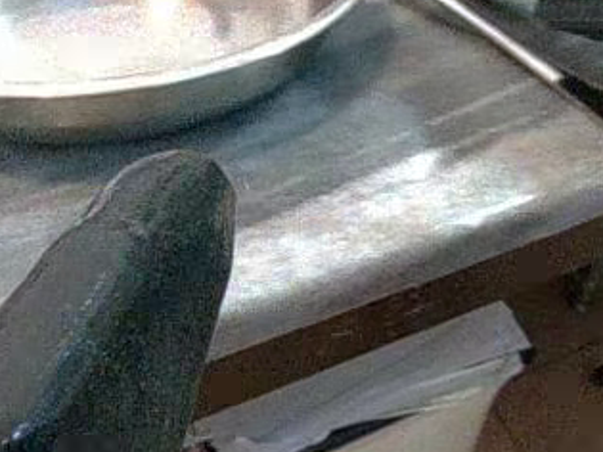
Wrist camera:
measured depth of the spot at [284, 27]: 0.246 metres.
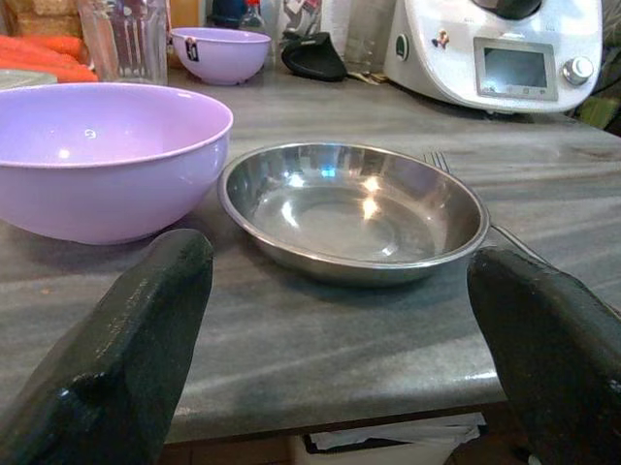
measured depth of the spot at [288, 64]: 0.650 metres.
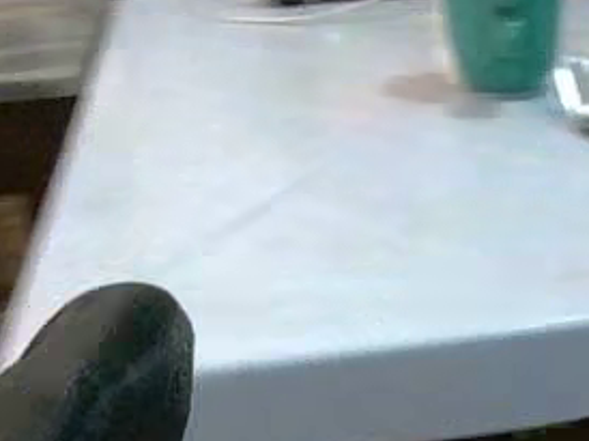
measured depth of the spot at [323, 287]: 0.319 metres.
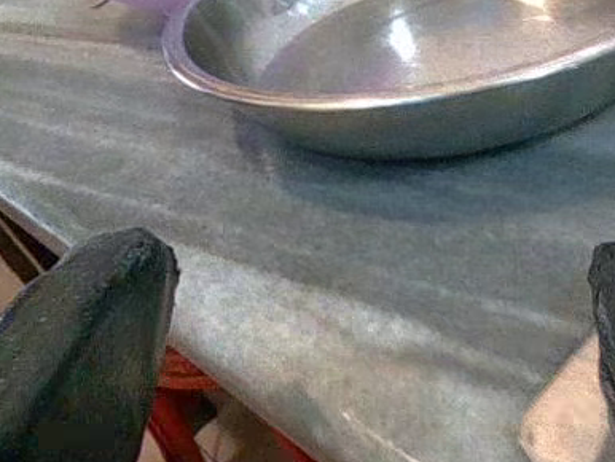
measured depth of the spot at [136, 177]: 0.197 metres.
